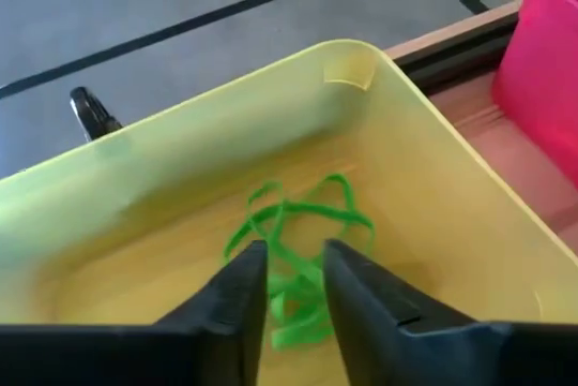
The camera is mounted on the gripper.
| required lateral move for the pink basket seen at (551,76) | right |
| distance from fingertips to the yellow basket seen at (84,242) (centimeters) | 11.1 |
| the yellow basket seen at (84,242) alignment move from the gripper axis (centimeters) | left: 9.7, down: 2.1 |
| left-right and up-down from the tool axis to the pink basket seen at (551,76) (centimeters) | right: 11.8, up: 5.3 |
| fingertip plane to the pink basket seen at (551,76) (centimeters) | 6.8 |
